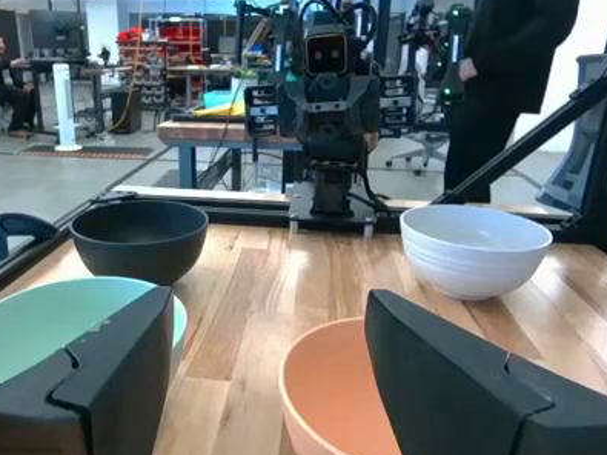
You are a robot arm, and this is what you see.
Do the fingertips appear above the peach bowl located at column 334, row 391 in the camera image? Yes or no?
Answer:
Yes
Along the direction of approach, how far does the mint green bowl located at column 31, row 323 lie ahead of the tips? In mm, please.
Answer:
239 millimetres
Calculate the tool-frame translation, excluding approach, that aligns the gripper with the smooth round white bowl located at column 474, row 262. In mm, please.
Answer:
Right by 224 millimetres, down by 142 millimetres
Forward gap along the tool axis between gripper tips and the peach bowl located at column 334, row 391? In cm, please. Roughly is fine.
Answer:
18 centimetres
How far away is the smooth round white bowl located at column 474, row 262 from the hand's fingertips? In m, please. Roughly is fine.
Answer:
0.44 metres
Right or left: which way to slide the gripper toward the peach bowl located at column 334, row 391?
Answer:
Right
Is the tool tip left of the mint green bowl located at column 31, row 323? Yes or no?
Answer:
No
